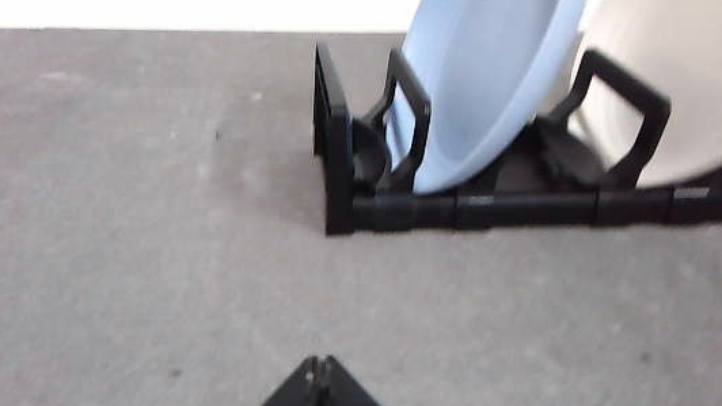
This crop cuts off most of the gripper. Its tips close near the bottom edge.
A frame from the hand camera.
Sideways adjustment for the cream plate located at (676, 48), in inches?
9.3 right
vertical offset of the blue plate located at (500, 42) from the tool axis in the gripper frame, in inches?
2.3 up
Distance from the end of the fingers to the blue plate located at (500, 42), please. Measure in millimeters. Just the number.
304
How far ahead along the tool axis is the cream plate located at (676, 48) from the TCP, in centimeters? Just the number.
32.9
